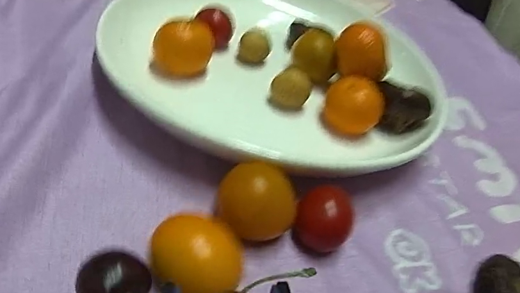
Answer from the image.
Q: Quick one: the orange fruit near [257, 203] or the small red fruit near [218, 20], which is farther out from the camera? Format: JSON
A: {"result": "small red fruit"}
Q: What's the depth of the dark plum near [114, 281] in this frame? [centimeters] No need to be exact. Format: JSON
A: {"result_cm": 14}
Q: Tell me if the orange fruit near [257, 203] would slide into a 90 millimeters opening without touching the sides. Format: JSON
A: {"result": true}
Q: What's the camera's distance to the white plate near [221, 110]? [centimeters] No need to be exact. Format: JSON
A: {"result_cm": 24}
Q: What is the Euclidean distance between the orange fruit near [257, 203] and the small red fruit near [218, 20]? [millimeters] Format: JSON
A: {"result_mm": 164}
